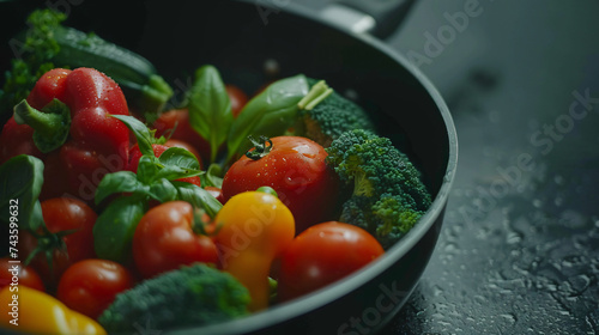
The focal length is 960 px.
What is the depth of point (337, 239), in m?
0.553
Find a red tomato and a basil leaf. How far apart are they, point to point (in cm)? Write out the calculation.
Red tomato: at (290, 178), depth ≈ 61.0 cm
Basil leaf: at (210, 108), depth ≈ 70.8 cm
Gap across the image ≈ 7.8 cm
Depth gap = 70.8 - 61.0 = 9.8 cm
Total distance = sqrt(gap across the image^2 + depth gap^2) = sqrt(7.8^2 + 9.8^2) = 12.5 cm
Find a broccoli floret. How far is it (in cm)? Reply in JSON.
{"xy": [377, 186], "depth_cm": 59.0}
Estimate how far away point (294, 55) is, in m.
0.748
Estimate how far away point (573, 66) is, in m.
0.867
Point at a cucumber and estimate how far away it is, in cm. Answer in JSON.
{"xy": [114, 67], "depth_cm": 70.3}
